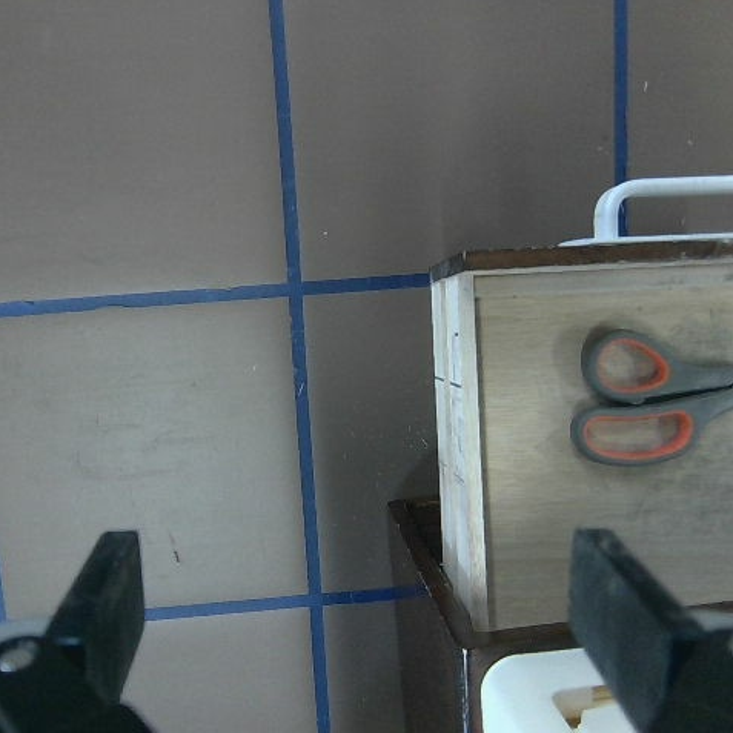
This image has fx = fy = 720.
How far ahead, along the approach direction, is the handle at (719, 183) from the gripper fingers (mm)? -> 239 millimeters
The scissors - right of the hand or not? Yes or no? -> Yes
Determine the left-right offset of the handle at (719, 183) from the fingertips. Measure in mm. -> Right by 199 millimeters
In the gripper's own frame, where vertically is the handle at (719, 183) compared with the gripper's line of pointing (mm)? -> Up by 85 millimeters
